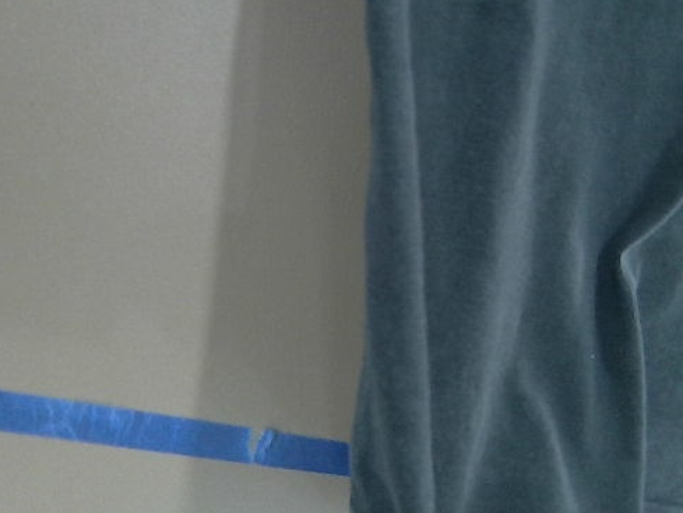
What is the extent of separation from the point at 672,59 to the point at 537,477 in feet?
0.442

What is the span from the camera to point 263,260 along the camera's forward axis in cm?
17.1

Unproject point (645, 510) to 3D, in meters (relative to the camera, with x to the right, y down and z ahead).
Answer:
(0.107, 0.090, 0.225)

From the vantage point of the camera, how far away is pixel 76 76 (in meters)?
0.150

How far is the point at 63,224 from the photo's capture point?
0.509 ft

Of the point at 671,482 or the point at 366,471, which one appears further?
the point at 671,482

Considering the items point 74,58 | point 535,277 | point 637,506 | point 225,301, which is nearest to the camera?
point 74,58

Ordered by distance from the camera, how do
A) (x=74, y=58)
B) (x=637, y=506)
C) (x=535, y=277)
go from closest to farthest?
(x=74, y=58), (x=535, y=277), (x=637, y=506)

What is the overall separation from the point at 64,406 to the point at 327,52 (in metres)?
0.109

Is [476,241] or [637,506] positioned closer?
[476,241]

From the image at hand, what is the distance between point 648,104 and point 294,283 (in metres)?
0.122

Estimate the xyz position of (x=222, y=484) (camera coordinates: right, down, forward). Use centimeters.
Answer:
(-3.2, 6.2, 17.8)

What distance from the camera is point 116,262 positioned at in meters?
0.160

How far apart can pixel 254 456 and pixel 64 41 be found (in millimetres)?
114

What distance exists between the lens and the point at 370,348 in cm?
15.5

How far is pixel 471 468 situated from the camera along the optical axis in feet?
0.603

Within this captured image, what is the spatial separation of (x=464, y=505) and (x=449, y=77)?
0.121 meters

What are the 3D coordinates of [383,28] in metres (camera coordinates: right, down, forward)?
(0.010, -0.056, 0.159)

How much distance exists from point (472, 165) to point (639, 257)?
0.071m

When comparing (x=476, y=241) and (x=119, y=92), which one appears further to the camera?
(x=476, y=241)

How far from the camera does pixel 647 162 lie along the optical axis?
0.650 ft

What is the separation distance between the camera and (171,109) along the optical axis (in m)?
0.157

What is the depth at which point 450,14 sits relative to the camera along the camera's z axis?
16.9cm
